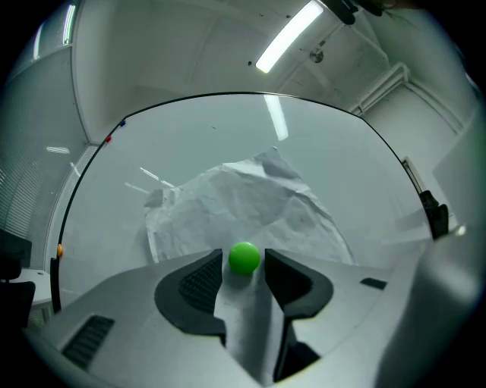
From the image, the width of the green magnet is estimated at 2.9 cm.
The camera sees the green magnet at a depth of 9.9 cm.
